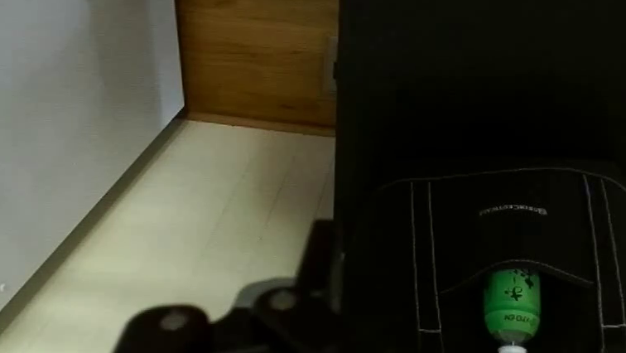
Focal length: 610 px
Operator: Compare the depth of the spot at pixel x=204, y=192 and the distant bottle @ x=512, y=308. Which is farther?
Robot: The spot at pixel x=204, y=192
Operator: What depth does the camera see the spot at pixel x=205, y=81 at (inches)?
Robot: 56.6 in
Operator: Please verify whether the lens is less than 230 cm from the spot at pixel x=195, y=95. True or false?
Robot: True
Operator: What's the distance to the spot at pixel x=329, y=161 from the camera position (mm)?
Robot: 1347 mm
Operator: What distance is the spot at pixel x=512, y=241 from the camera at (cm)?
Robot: 67.8 cm
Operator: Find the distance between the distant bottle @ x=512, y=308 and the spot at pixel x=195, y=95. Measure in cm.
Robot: 100.6 cm
